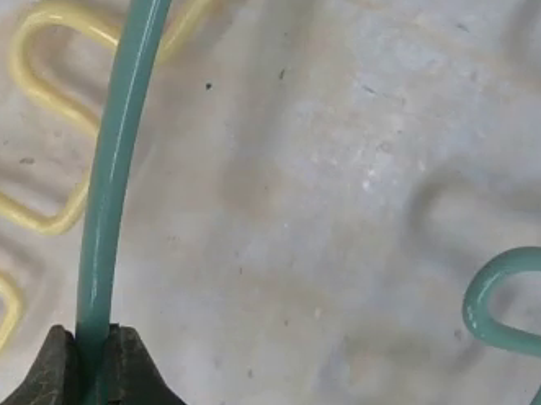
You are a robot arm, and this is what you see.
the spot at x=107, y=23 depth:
158 millimetres
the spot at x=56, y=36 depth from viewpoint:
159 millimetres
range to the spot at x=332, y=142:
174 millimetres
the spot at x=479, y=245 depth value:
186 millimetres
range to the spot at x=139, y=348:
124 millimetres
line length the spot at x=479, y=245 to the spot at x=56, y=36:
114 millimetres
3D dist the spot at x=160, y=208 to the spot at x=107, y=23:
47 millimetres
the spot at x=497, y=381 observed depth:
200 millimetres
